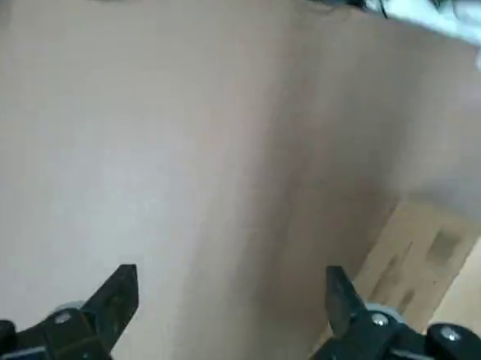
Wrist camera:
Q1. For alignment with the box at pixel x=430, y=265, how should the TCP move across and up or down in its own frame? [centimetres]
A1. right 27.0 / down 13.5

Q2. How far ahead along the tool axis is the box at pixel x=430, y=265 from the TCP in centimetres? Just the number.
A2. 30.4

